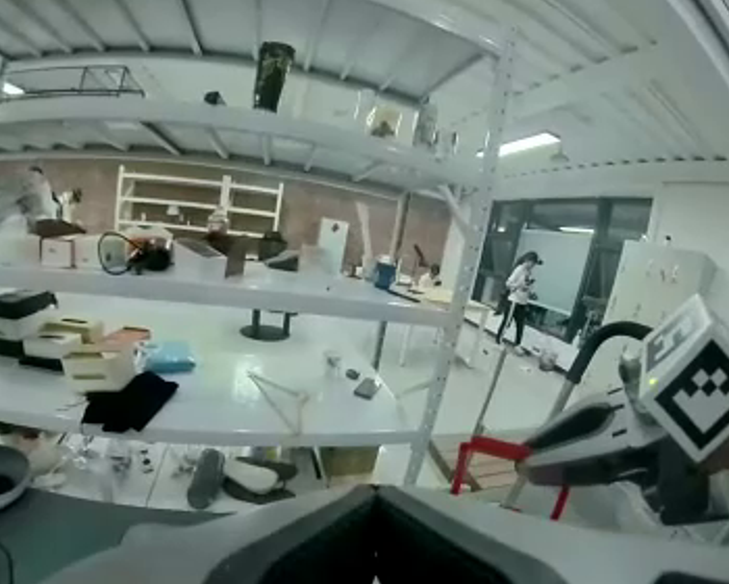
From this vantage point, how far off is pixel (253, 499)? Answer in m.
0.999
Would you say pixel (323, 274) or pixel (536, 63) is farther from the camera?
pixel (536, 63)
What distance is pixel (450, 315) from the camera at? Answer in m.
0.929
please estimate depth for pixel (544, 351)
Answer in m.
3.923
